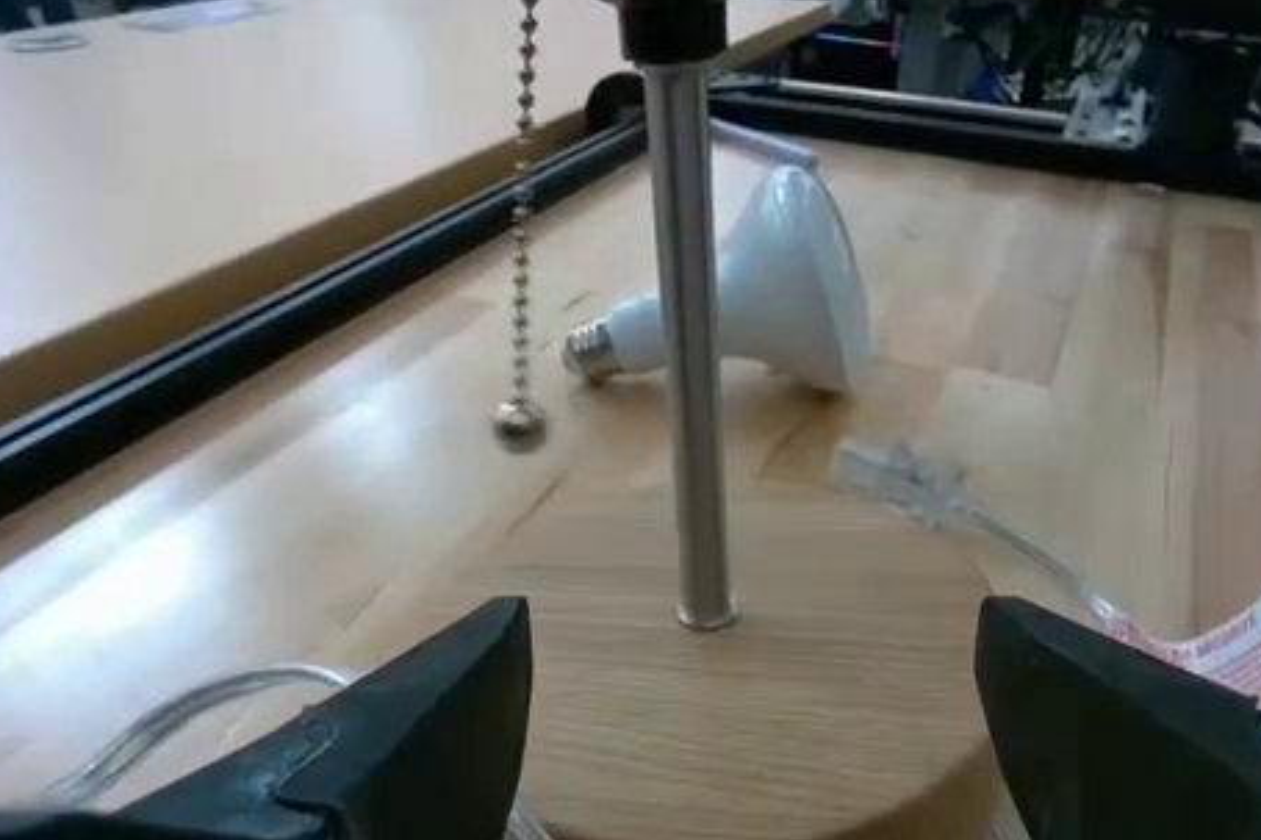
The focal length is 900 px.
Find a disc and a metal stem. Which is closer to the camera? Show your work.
Disc: pixel (763, 772), depth ≈ 18.2 cm
Metal stem: pixel (669, 79), depth ≈ 16.0 cm
Depths: 16.0 < 18.2
Closer: metal stem
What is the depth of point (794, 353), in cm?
37.9
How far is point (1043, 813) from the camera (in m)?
0.092
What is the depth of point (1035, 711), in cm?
9.3
